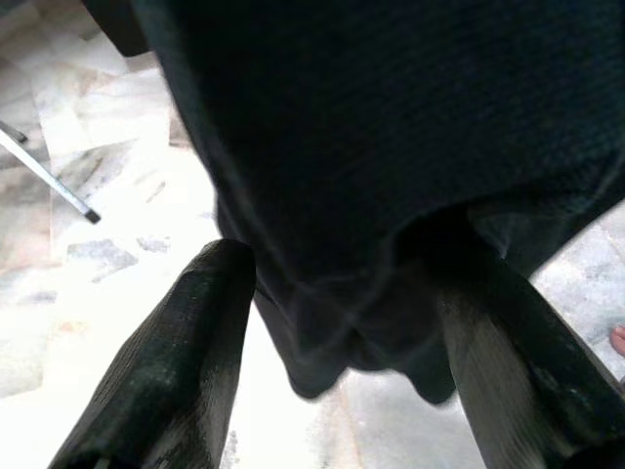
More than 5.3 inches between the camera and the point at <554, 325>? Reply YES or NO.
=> NO
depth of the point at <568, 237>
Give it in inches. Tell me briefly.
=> About 4.1 inches from the camera.
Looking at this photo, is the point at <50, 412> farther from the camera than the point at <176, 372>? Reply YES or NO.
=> YES
